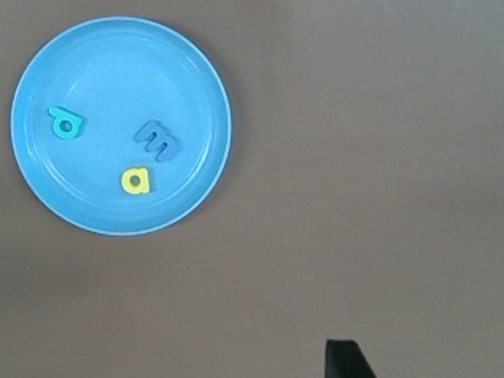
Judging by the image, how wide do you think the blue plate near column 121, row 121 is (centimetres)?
19.9
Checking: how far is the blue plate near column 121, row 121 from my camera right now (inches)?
22.6
